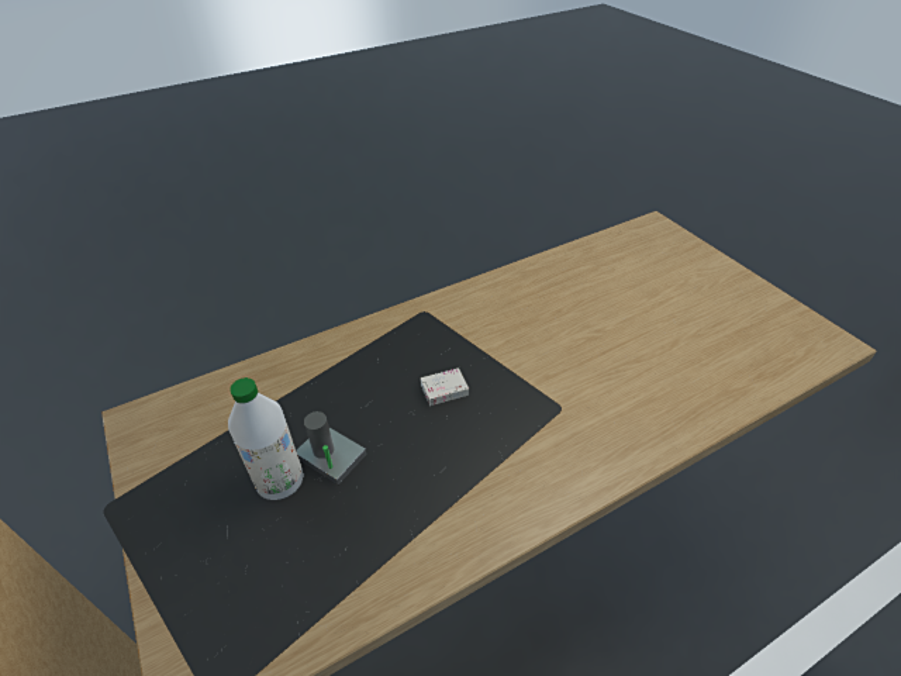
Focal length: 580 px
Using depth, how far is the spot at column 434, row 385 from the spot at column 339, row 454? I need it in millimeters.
187

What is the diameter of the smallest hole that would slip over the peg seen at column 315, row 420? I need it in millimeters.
31

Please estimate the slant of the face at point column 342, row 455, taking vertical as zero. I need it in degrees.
90

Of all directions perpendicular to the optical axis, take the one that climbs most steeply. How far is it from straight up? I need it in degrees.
44

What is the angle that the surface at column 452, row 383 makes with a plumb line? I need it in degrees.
89

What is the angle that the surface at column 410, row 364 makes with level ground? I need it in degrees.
0

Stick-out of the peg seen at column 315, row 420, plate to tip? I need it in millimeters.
69

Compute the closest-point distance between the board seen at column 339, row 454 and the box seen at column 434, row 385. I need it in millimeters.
128

